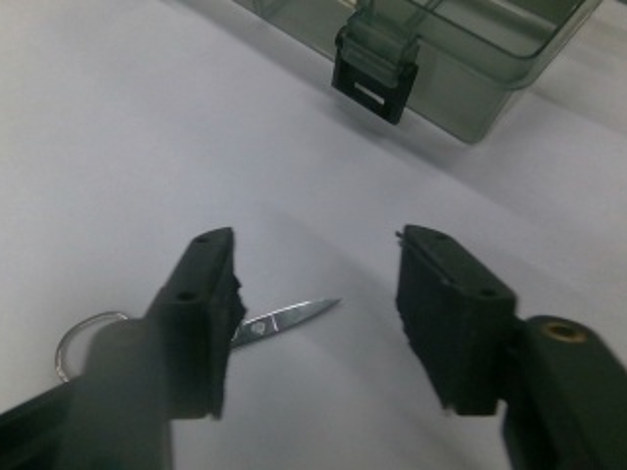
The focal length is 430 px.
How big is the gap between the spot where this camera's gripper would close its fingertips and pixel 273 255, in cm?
2.7

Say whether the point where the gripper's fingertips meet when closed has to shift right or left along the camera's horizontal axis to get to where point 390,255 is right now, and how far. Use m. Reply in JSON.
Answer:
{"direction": "right", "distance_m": 0.024}

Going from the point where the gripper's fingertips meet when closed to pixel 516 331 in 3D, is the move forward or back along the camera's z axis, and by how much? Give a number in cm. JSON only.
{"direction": "back", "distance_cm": 4.1}

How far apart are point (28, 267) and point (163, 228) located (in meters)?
0.048

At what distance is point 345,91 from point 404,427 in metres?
0.108

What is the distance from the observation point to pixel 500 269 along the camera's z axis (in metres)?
0.133

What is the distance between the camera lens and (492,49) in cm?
11.2

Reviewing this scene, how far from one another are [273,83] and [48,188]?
0.092 meters

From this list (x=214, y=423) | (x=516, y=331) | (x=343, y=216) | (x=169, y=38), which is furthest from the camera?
(x=169, y=38)

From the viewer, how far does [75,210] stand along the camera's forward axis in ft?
0.474

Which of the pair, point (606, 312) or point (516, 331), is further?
point (606, 312)

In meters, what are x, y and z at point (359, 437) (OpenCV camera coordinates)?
(0.012, 0.056, 0.117)

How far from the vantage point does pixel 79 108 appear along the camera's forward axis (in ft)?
0.524

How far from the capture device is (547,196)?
0.461 feet

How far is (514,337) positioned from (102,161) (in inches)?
5.63

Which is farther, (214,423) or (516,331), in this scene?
(214,423)

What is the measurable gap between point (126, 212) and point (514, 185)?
130mm

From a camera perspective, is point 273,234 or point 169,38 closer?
point 273,234

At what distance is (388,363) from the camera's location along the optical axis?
12.4 centimetres

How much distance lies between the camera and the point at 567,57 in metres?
0.159

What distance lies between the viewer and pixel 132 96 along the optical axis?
0.161 metres

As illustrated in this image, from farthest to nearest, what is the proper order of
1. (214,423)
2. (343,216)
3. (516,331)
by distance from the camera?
(343,216) > (214,423) > (516,331)

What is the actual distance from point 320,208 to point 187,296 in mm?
77

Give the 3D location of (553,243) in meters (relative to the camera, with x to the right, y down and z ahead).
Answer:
(0.073, 0.003, 0.135)

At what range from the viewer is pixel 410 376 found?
0.402 feet

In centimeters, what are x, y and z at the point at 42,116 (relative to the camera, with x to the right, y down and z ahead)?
(-10.7, -4.7, 15.9)

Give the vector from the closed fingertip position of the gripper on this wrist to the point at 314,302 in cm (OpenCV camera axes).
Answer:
(0.0, 1.2, 1.8)
